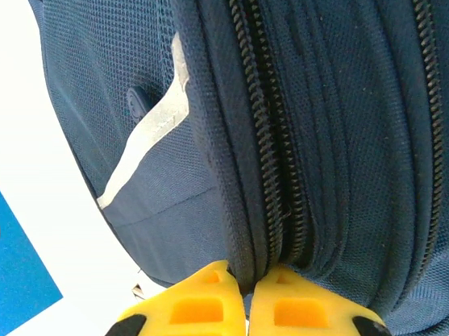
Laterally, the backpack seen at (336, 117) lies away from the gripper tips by 2.3 cm right.
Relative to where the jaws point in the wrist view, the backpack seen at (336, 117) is 4.6 cm up.
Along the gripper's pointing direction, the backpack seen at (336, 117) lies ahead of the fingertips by 1.2 cm.
